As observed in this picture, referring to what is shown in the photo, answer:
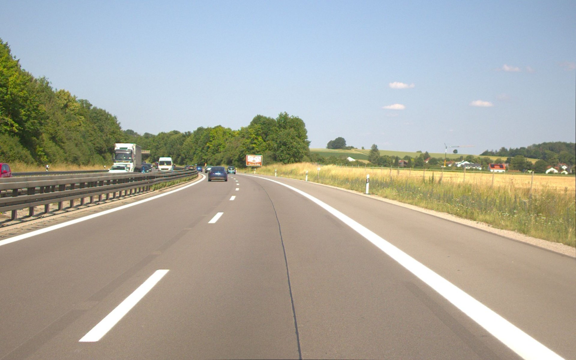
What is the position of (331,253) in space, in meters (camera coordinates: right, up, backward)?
(0.75, -1.28, -17.14)

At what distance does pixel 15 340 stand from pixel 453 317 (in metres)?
4.20

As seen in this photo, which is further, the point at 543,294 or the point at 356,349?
the point at 543,294

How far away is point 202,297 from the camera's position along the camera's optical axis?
11.5 meters

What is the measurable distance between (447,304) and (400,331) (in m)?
1.90

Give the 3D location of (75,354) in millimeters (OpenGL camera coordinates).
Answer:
(-1664, -1396, -8114)

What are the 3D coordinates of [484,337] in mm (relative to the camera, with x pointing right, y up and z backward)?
(1742, -1403, -9001)

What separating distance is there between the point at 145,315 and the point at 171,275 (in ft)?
11.8

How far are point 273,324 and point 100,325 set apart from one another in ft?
5.28

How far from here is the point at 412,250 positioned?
17740 mm

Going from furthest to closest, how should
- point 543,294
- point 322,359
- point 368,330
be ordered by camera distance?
point 543,294
point 368,330
point 322,359

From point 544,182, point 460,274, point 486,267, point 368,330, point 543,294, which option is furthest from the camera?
point 544,182

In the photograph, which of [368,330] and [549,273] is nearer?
[368,330]

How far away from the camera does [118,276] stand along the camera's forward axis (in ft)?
45.1

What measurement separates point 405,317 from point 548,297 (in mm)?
2412

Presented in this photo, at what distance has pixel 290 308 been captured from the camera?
1071 cm

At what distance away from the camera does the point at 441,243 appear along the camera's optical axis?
19275 mm

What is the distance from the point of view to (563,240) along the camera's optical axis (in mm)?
20328

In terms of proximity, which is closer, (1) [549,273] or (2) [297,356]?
(2) [297,356]

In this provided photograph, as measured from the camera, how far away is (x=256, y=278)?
13431 millimetres

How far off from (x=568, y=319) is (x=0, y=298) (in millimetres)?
6069

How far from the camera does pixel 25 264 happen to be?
50.0 ft

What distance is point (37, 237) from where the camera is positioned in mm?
20484
